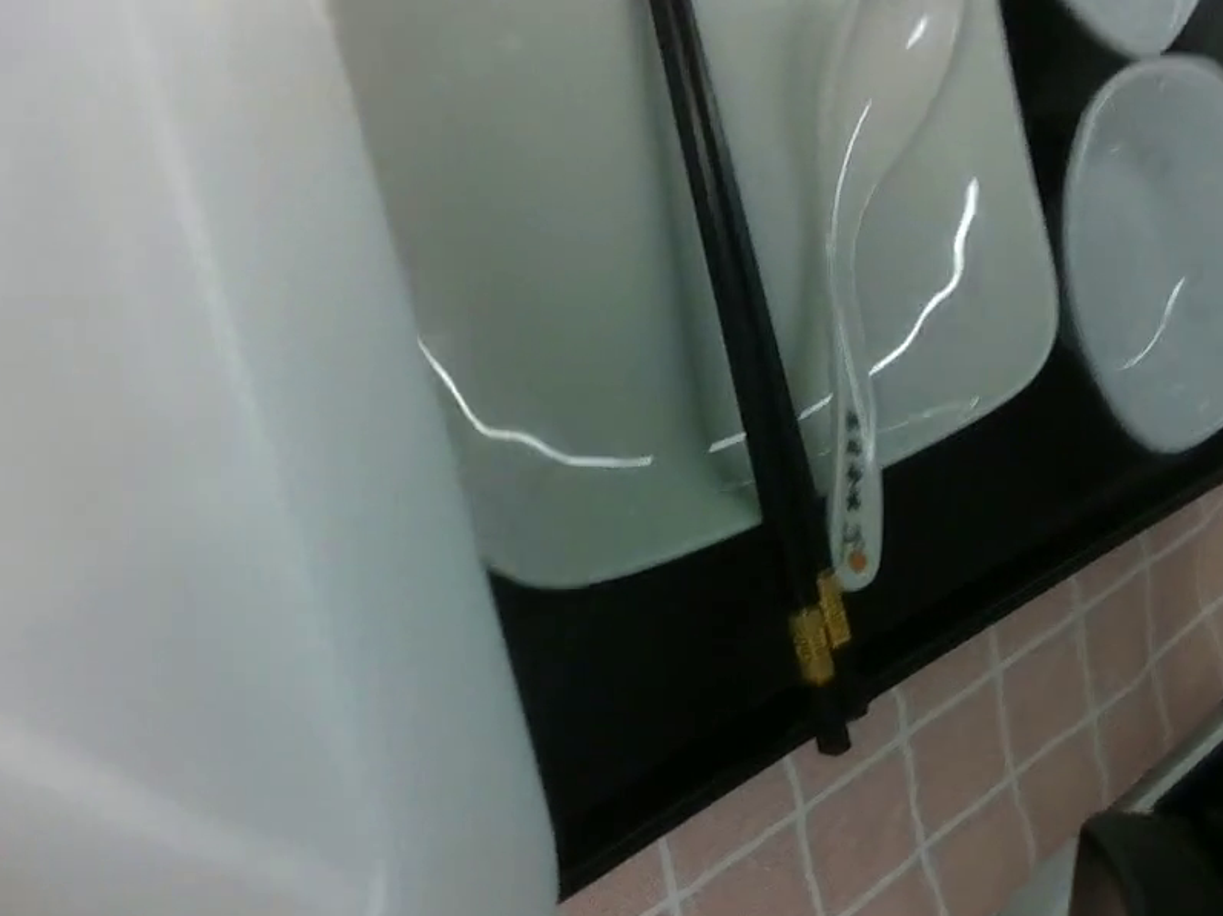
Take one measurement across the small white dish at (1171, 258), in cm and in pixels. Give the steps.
Physical size ≈ 12.7 cm
Edges: (1133, 66), (1201, 440)
Apparent size = √((1201 − 1133)² + (440 − 66)²) = 380 px
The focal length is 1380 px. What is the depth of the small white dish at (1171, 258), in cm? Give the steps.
Distance from the camera = focal length × physical size ÷ apparent size = 1380 × 12.7 ÷ 380 = 46.1 cm
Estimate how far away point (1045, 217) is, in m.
0.437
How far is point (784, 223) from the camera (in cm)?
35.6
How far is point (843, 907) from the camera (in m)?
0.388
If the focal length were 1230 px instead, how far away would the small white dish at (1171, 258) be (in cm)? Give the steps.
Distance from the camera = focal length × physical size ÷ apparent size = 1230 × 12.7 ÷ 380 = 41.1 cm
